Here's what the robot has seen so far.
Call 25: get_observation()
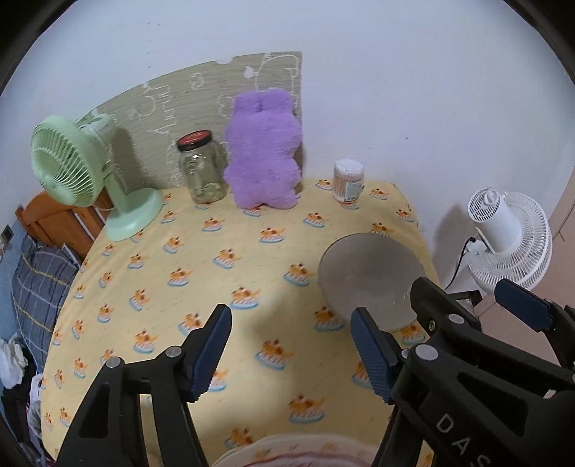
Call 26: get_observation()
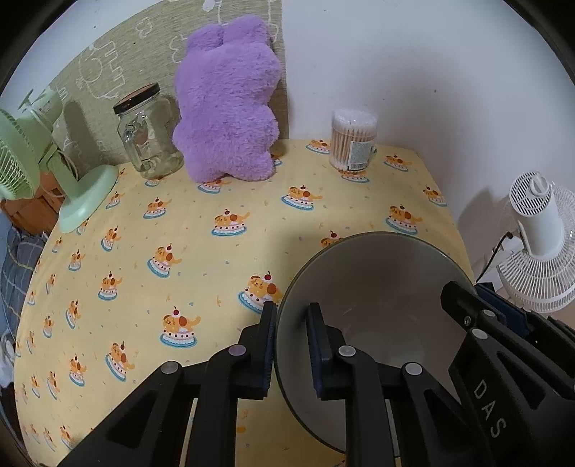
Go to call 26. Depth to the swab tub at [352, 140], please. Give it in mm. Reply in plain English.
The swab tub at [352, 140] sits 224 millimetres from the camera.
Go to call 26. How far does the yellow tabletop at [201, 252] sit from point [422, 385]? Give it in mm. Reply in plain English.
The estimated distance from the yellow tabletop at [201, 252] to point [422, 385] is 207 millimetres.
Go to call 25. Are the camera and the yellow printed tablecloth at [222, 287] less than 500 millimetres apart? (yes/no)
Yes.
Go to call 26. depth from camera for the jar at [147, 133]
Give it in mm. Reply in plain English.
From the look of it, the jar at [147, 133] is 215 millimetres from the camera.
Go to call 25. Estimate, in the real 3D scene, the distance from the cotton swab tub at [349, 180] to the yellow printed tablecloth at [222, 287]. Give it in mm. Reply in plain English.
The estimated distance from the yellow printed tablecloth at [222, 287] to the cotton swab tub at [349, 180] is 278 millimetres.
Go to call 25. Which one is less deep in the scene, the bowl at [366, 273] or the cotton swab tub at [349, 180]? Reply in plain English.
The bowl at [366, 273] and the cotton swab tub at [349, 180] differ in depth, and the closer of them is the bowl.
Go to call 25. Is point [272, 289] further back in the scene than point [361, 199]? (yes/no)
No.
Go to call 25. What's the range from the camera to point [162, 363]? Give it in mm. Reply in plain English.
Point [162, 363] is at a depth of 65 millimetres.
